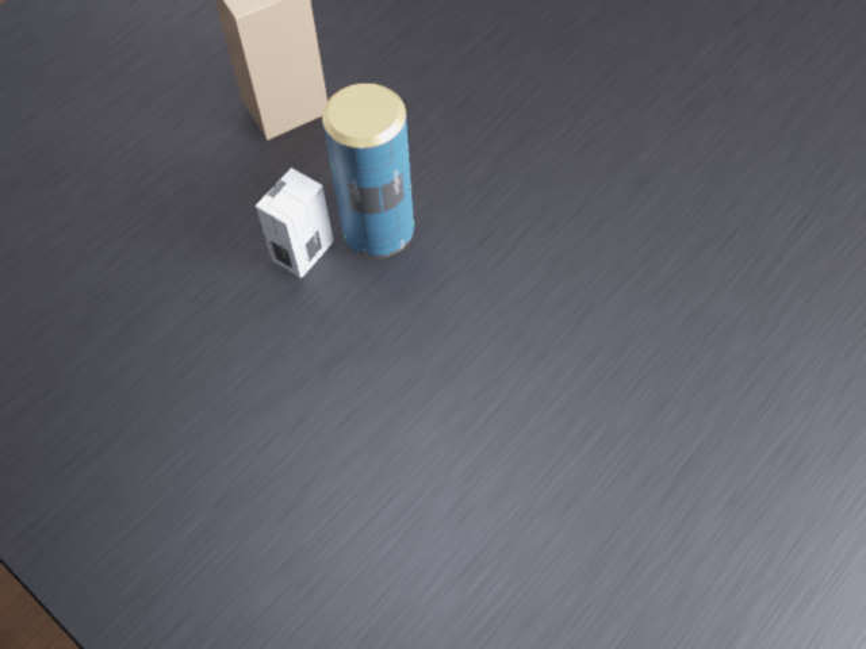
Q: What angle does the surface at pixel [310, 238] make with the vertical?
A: 0°.
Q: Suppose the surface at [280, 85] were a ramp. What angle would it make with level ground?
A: 90°.
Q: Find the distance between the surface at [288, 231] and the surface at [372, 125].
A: 0.101 m.
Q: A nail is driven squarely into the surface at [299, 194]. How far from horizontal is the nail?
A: 90°.
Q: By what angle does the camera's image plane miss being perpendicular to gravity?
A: 29°.
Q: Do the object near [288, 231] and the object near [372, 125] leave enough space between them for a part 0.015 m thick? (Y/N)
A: N.
